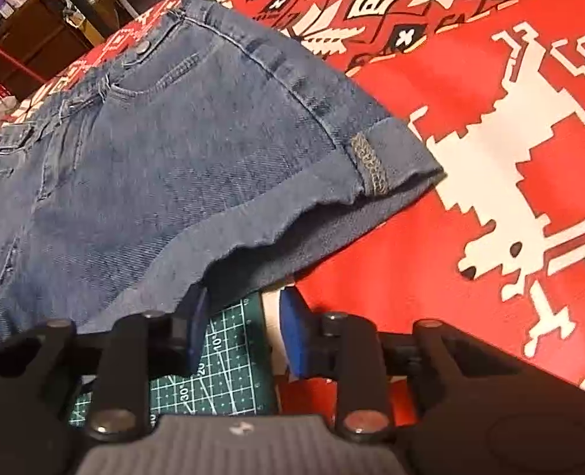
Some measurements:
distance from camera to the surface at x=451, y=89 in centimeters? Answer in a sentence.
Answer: I'd estimate 20.4 cm.
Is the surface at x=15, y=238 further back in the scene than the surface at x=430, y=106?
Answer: yes
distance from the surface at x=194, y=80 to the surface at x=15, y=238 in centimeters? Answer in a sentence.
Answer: I'd say 19.2 cm.
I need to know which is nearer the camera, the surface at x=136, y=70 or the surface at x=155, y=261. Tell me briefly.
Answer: The surface at x=155, y=261.
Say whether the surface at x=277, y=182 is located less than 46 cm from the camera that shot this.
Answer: yes
